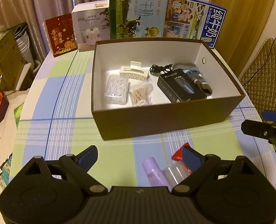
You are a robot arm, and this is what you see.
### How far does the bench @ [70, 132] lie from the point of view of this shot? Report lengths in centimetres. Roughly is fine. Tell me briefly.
About 33 centimetres from the camera.

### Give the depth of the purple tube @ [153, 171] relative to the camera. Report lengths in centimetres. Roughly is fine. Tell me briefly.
It's roughly 26 centimetres from the lens.

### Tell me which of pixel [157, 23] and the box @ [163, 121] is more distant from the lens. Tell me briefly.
It would be pixel [157, 23].

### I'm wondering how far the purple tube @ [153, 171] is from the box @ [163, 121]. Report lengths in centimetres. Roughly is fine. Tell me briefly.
Estimated: 10 centimetres.

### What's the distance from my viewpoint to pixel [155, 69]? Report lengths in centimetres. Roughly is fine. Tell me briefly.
The depth is 44 centimetres.

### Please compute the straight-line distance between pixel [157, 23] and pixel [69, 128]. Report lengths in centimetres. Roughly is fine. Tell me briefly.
About 47 centimetres.

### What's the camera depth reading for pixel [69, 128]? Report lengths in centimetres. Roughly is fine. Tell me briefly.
Depth: 34 centimetres.

